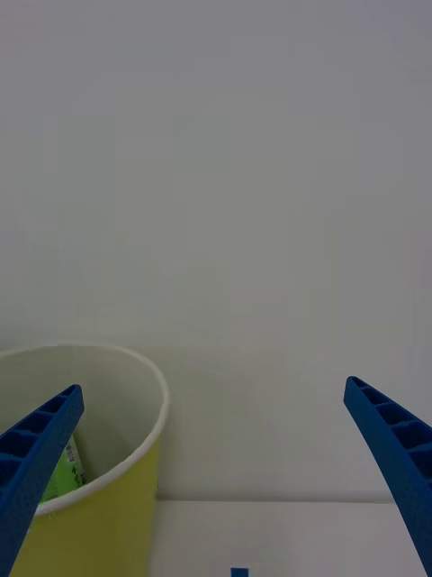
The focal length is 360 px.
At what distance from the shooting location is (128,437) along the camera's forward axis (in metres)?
0.392

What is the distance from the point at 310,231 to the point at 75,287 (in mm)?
243

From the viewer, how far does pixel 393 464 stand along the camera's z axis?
9.6cm

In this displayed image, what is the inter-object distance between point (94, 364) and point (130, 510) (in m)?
0.158

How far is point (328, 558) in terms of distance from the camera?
0.404m

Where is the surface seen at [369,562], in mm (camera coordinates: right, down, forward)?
(181, 311, 402)

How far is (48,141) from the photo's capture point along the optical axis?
30.9 cm

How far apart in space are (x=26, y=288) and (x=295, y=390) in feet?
1.037

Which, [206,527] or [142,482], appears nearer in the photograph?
[142,482]

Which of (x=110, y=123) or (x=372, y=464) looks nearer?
(x=110, y=123)

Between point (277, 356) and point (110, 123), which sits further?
point (277, 356)

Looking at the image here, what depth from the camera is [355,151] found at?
31.5 cm

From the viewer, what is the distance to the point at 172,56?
292 millimetres

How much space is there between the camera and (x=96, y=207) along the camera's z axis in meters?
0.331

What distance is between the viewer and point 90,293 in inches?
14.40

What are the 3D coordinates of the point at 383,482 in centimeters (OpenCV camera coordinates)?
(23.0, 25.6, 46.8)

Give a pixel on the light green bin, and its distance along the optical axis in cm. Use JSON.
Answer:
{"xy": [90, 487], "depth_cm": 21.7}

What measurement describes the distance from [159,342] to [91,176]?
181 mm
